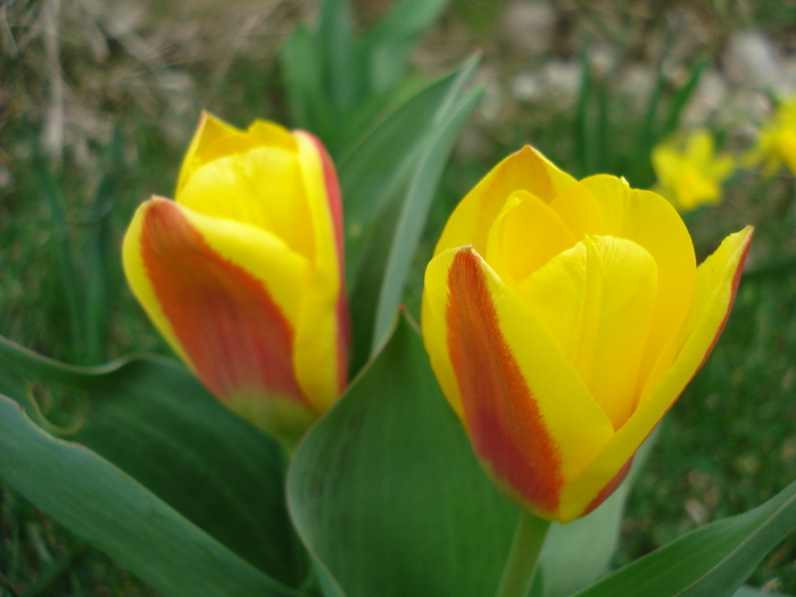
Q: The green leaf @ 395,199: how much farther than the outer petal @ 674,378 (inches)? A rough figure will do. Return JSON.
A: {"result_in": 4}
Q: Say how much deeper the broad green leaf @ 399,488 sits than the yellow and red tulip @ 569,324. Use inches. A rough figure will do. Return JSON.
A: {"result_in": 2}
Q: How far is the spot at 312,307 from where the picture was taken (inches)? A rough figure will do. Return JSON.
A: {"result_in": 8}
